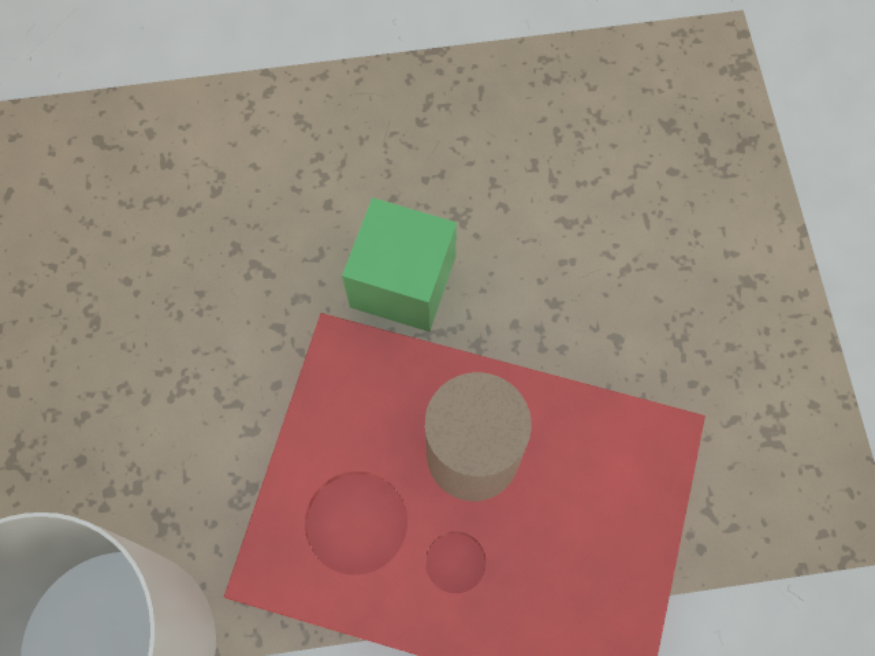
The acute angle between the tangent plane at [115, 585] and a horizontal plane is 0°.
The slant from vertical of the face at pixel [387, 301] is 0°.
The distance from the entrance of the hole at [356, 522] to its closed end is 0.007 m.
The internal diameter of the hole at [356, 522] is 0.044 m.
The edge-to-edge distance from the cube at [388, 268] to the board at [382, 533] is 0.007 m.
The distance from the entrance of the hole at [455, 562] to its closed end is 0.008 m.
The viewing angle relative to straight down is 19°.
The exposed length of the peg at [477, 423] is 0.058 m.
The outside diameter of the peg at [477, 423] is 0.040 m.
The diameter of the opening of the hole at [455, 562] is 0.026 m.
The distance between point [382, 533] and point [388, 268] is 0.114 m.
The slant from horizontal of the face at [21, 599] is 89°.
